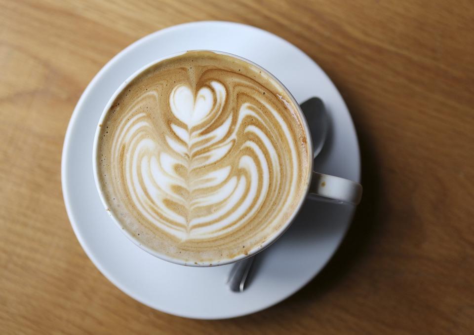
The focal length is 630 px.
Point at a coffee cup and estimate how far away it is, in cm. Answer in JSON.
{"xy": [207, 159], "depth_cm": 30.2}
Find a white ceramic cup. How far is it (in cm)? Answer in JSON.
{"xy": [313, 182], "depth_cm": 29.3}
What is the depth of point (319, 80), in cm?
33.4
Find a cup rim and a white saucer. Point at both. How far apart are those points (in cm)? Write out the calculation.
Cup rim: at (162, 254), depth ≈ 29.1 cm
White saucer: at (209, 280), depth ≈ 33.2 cm
Offset in the image plane ≈ 2.8 cm
Depth offset = 33.2 − 29.1 = 4.1 cm
Distance = √(offset in the image plane² + depth offset²) = √(2.8² + 4.1²) = 5.0 cm
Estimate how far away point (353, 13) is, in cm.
35.9
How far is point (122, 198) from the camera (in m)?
0.302
